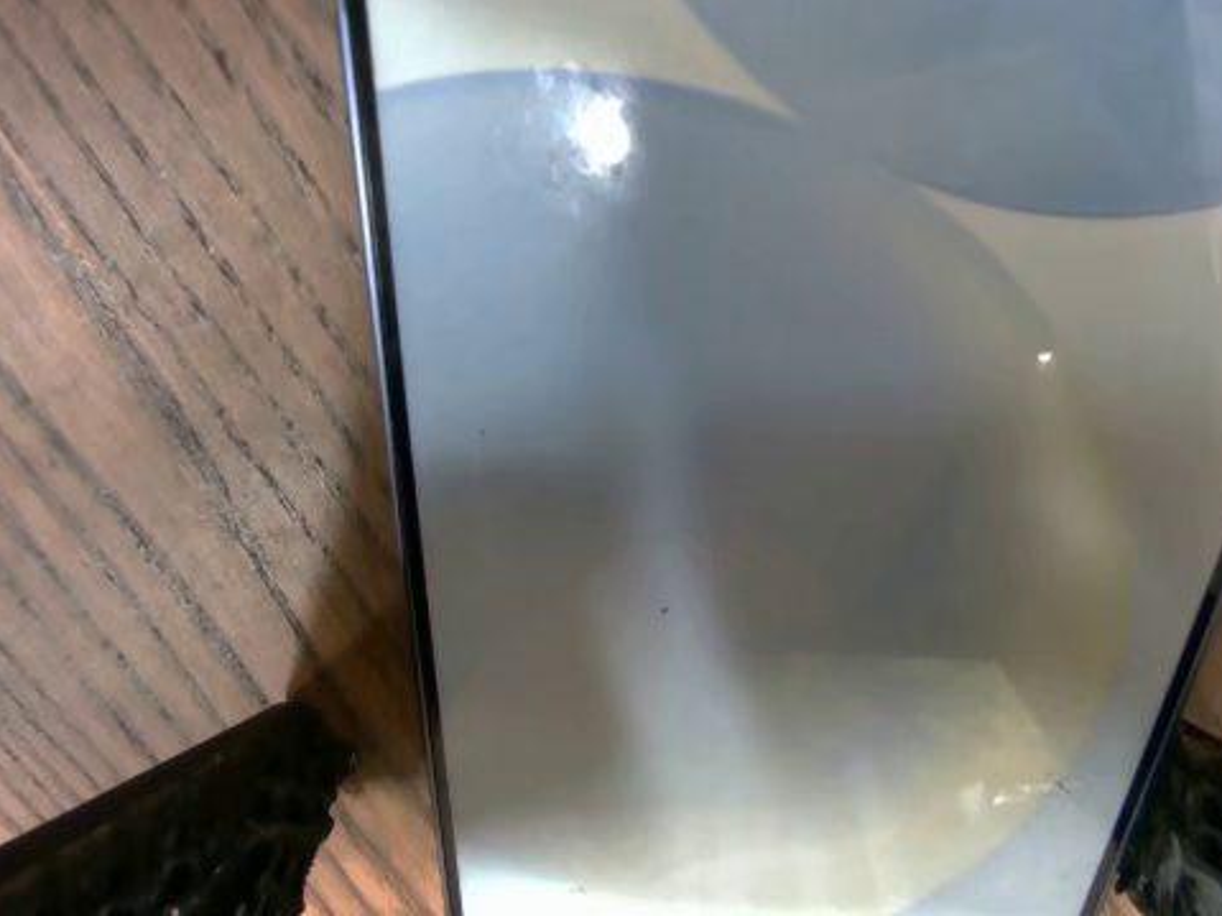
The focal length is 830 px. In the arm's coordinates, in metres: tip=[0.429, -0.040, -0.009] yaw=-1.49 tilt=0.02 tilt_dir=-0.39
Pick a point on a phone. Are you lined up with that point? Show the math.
Phone: at (863, 274)
Going straight down, the gripper lands at: (723, 750)
Gap right in the picture ≈ 0.012 m
Gap up in the picture ≈ 0.055 m
Picture right, in the arm's axes = (cos(yaw), sin(yaw)) = (cos(-1.49), sin(-1.49)) = (0.081, -0.997)
Picture up, in the arm's axes = (-sin(yaw), cos(yaw)) = (0.997, 0.081)
Move = gap right · picture right + gap up · picture up = 0.012 · (0.081, -0.997) + 0.055 · (0.997, 0.081) = (0.056, -0.008) m
Goal = tip + move = (0.429, -0.040) + (0.056, -0.008) = (0.485, -0.048) m
Length of the move = √(0.056² + (-0.008)²) = 0.057 m
Lined up (within 0.02 m)? 0.057 ≥ 0.02, so no
